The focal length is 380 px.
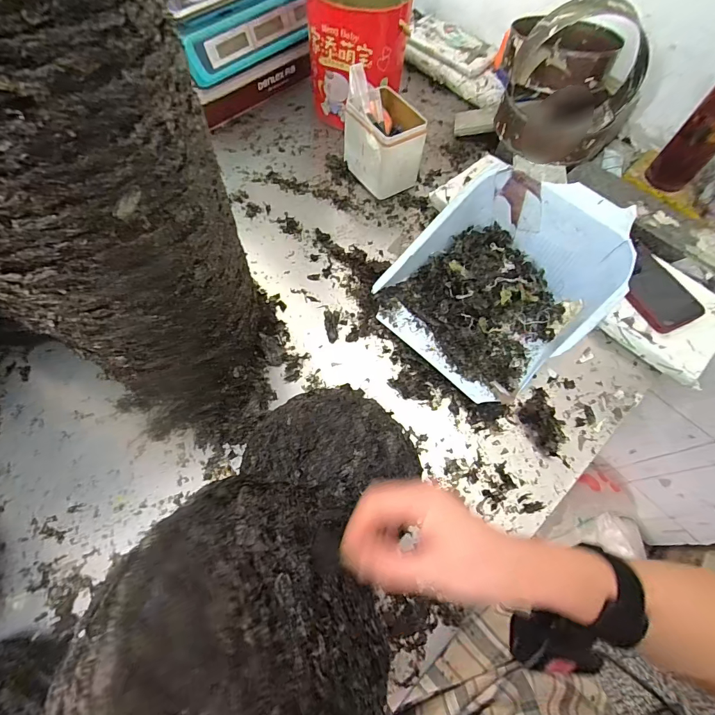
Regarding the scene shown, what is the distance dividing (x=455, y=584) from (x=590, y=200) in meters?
0.451

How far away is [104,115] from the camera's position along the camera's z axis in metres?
0.187

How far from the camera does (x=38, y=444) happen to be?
0.444 metres

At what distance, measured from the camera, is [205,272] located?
318mm

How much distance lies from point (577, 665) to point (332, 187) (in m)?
0.666

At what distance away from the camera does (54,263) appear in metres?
0.234

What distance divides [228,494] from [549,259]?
1.633ft

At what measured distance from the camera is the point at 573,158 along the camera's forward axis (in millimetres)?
607

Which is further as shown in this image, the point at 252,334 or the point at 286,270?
the point at 286,270

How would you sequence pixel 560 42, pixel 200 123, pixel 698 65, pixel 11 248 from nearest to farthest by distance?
pixel 11 248, pixel 200 123, pixel 698 65, pixel 560 42

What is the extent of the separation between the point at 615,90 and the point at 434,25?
1.338 ft

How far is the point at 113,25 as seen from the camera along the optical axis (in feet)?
0.546

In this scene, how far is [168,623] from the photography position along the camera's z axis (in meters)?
0.191

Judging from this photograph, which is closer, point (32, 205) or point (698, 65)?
point (32, 205)

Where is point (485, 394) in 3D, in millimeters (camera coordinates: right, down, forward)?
(160, 46, 475)

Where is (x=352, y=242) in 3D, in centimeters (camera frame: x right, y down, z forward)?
(-0.8, -18.1, 60.1)

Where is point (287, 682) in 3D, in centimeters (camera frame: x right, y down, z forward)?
(-4.0, 18.6, 21.9)

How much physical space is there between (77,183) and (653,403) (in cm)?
97.1

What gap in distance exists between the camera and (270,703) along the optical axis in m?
0.206

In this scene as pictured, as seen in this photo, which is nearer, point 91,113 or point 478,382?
point 91,113

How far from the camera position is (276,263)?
0.578 meters

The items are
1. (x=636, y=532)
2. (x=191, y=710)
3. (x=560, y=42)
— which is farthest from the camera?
(x=636, y=532)

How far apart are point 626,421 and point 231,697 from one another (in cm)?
94.9
